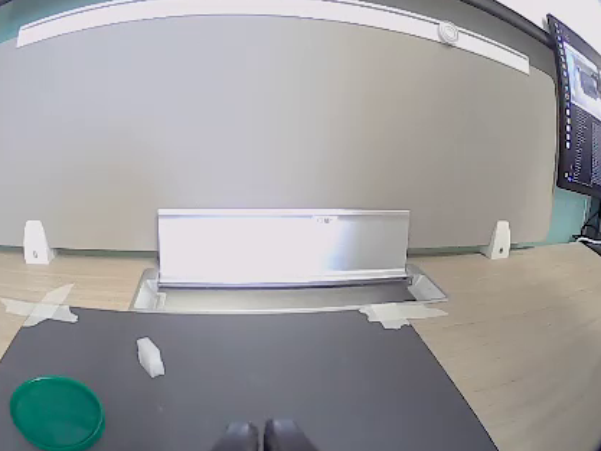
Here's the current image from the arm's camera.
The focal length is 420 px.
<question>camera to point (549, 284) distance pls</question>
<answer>Approx. 46.7 cm.</answer>
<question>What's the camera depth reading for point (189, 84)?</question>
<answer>Approx. 41.8 cm.</answer>
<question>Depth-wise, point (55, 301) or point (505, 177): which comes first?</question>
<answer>Point (55, 301).</answer>
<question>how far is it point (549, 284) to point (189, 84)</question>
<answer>Approx. 55.8 cm.</answer>
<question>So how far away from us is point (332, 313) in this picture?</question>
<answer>Approx. 40.6 cm.</answer>
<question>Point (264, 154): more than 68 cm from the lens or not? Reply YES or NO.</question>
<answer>NO.</answer>
